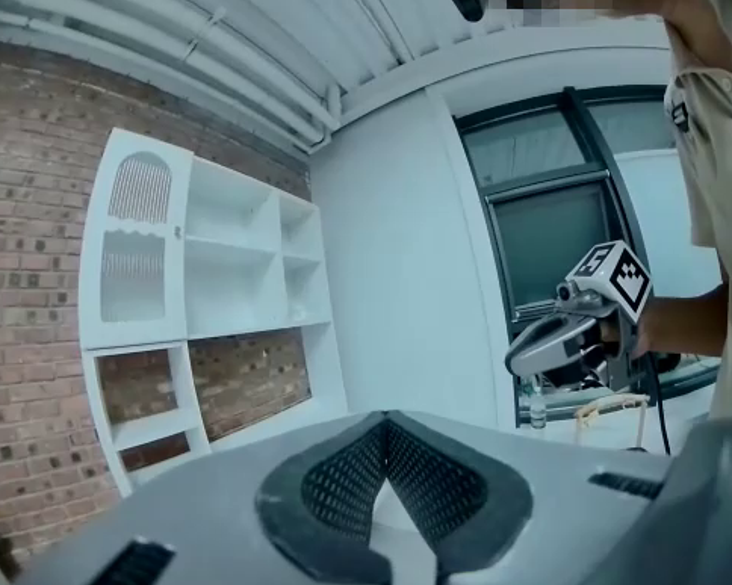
Question: Along the viewing direction, how far away is the surface at [295, 355] in cm?
Answer: 133.8 cm

Question: What's the camera depth reading for the surface at [522, 399] in cm?
Answer: 106.0 cm

Question: Could you check which is nearer to the camera, the surface at [462, 327] or the surface at [359, 210]?
Answer: the surface at [462, 327]

Question: Please give distance of the surface at [522, 399] from the surface at [475, 340]. Measure in cm.
Answer: 48.3 cm

Question: Give the depth of the surface at [397, 336] relative to the camera. Measure in cm.
Answer: 131.6 cm

Question: Distance, the surface at [462, 327] to the surface at [359, 210] in cm?
Answer: 97.8 cm

Question: If you measured from the camera, would the surface at [475, 340] or the surface at [191, 262] be closer?
Answer: the surface at [191, 262]

